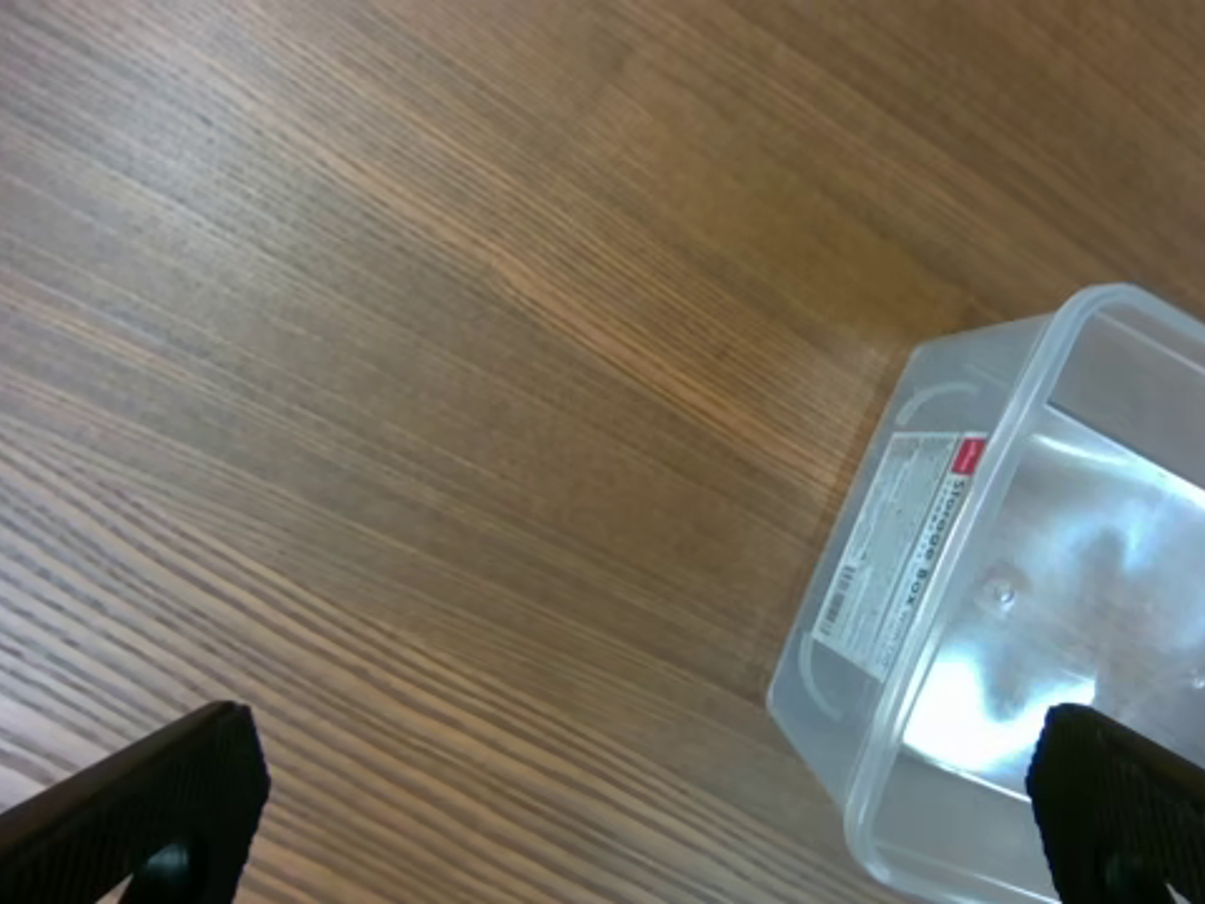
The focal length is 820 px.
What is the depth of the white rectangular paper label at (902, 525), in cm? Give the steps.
True size ~ 8.0 cm
Edges: (847, 657), (942, 432)
Apparent size = sqrt((942 - 847)**2 + (657 - 432)**2) = 244 px
Depth = focal length * true size / apparent size = 820 * 8.0 / 244 = 26.9 cm
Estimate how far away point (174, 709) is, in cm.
27.2
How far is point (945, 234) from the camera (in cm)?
32.5
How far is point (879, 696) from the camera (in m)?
0.233
